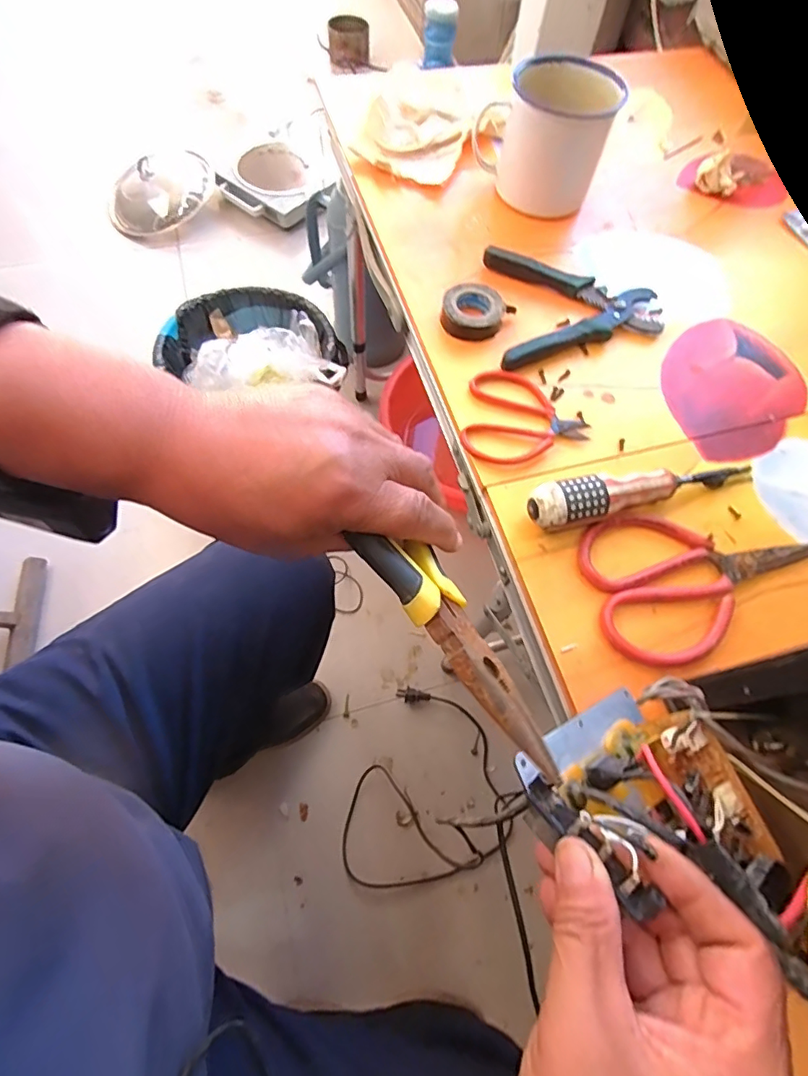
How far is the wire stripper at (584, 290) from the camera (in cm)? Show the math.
Edges: (484, 251), (661, 330)
True size ≈ 17.6 cm
Size in the image = sqrt((661 - 484)^2 + (330 - 251)^2) = 194 px
Focal length ≈ 510 px
Depth = focal length * true size / size in the image = 510 * 17.6 / 194 = 46.3 cm
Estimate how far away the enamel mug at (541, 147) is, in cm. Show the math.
Edges: (578, 56), (512, 209)
True size ≈ 16.8 cm
Size in the image = sqrt((578 - 512)^2 + (209 - 56)^2) = 167 px
Depth = focal length * true size / size in the image = 510 * 16.8 / 167 = 51.3 cm
